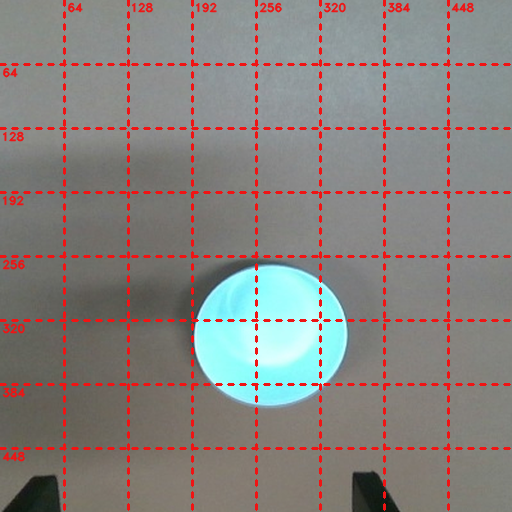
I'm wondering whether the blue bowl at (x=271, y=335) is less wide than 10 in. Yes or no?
yes
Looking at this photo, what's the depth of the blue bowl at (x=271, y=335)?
It's roughly 16.8 in from the lens.
